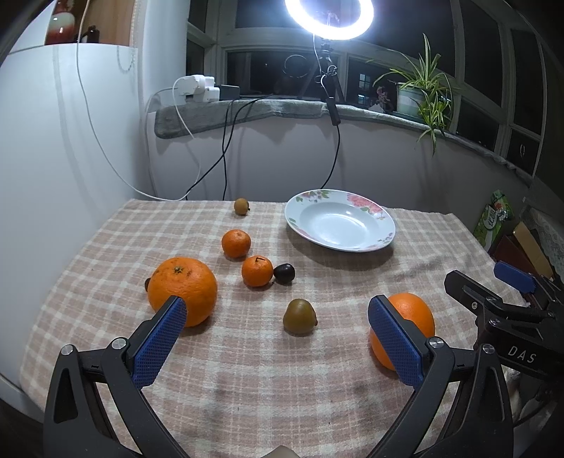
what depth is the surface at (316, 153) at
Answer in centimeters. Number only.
51
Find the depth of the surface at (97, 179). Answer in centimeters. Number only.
32
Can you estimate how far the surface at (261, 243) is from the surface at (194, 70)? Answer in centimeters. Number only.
110
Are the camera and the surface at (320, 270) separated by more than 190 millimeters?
Yes
